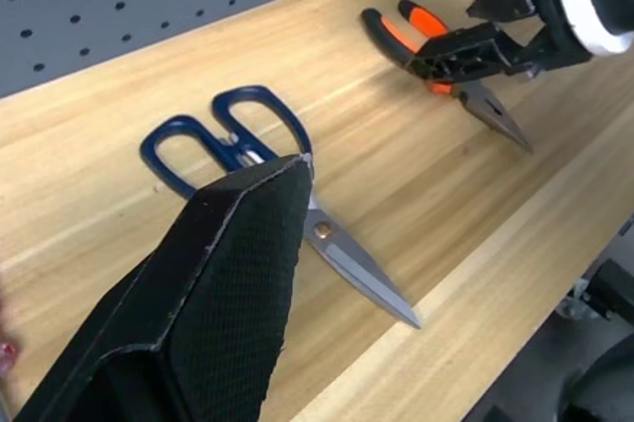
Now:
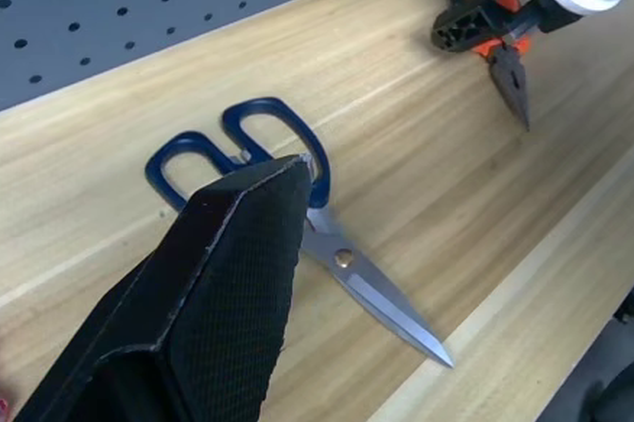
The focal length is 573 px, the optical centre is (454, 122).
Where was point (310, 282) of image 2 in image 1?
hidden
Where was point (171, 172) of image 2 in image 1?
[164, 152]
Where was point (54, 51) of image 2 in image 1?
[56, 41]
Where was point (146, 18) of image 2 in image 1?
[142, 12]
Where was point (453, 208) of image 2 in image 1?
[427, 188]
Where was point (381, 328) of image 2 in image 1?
[356, 293]
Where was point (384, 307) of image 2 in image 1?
[359, 274]
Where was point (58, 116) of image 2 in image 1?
[59, 101]
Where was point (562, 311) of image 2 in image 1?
[525, 281]
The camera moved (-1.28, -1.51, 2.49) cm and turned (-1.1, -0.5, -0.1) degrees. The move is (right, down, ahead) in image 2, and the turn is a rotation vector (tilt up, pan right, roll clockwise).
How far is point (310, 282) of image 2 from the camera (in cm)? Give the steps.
Match in image 1: hidden, so can't triangulate
Depth: about 26.7 cm
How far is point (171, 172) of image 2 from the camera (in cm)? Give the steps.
Match in image 1: (164, 152)
Lens distortion: small
Without the rotation = (164, 152) rotated by (1.1, 0.5, 0.1) degrees = (170, 140)
Disparity in y = 140 - 172 = -32 px
Pixels from centre = 140 - 122 = 18 px
Depth = (focal length * move down - pixels from centre * move ahead) / disparity = (573 * (-1.51) - 18 * 2.49) / (-32) = (-865.23 - 44.82) / (-32) = -910.05 / (-32) = 28.4 cm
